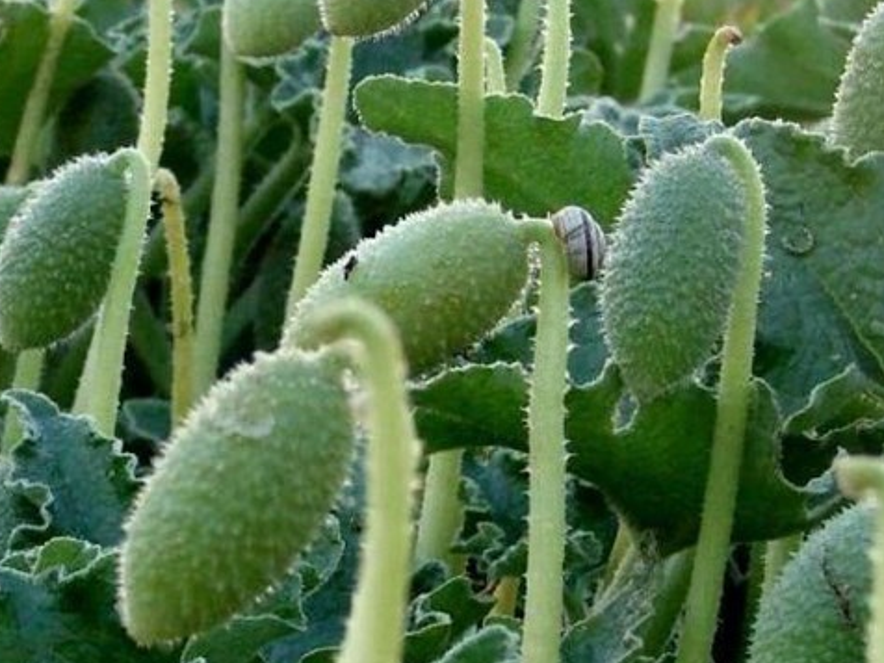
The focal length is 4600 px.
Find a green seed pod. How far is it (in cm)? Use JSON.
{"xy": [234, 496], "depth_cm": 57.1}
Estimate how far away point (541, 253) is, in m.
0.679
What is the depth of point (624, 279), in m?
0.695
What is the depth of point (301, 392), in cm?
56.8
